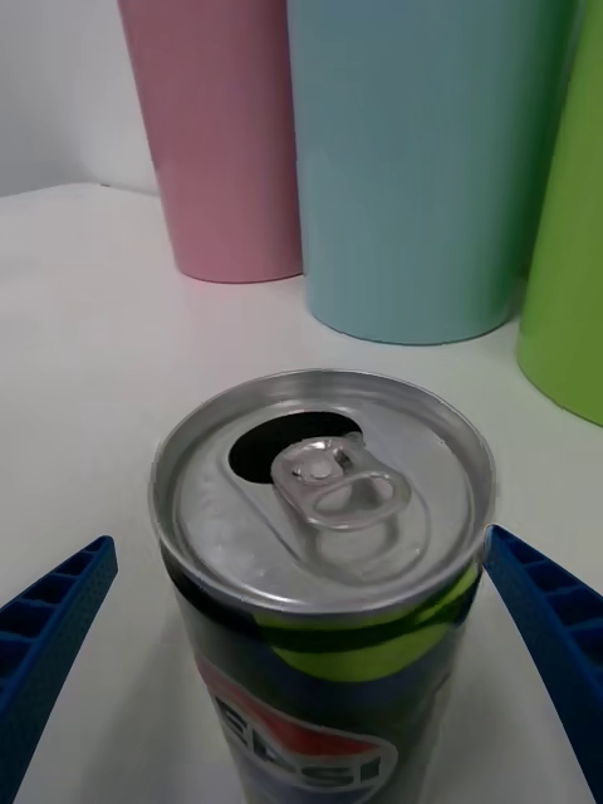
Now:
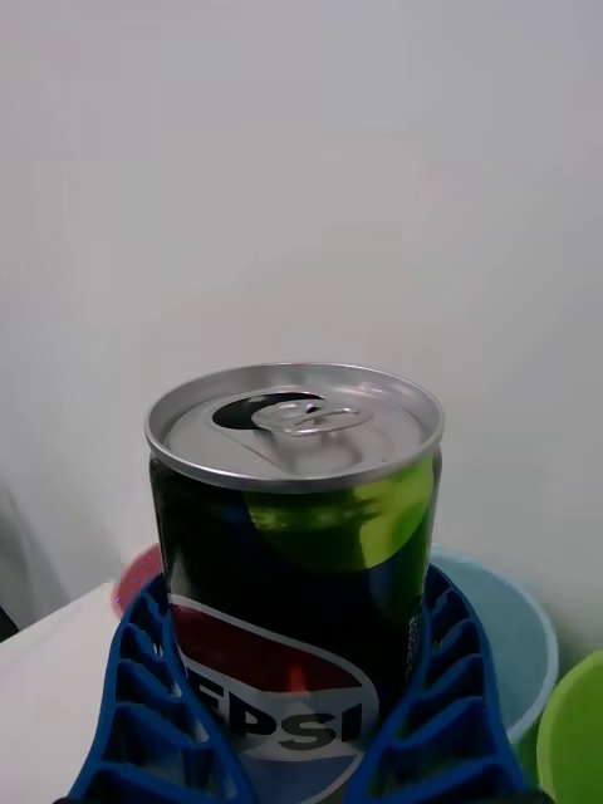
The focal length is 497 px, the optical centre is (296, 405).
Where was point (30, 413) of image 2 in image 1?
out of view
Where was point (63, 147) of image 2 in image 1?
out of view
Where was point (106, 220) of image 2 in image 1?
out of view
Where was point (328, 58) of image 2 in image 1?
out of view
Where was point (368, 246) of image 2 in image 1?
out of view
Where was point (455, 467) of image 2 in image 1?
out of view
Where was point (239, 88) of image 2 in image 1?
out of view
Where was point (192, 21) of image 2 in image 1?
out of view
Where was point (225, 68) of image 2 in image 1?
out of view
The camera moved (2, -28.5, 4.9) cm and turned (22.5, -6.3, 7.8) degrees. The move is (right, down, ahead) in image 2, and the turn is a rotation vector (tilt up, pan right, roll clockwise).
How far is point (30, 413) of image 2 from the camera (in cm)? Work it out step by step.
In image 1: out of view, so can't triangulate
Depth ≈ 95.6 cm
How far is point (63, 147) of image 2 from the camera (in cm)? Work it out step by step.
In image 1: out of view, so can't triangulate
Depth ≈ 54.8 cm
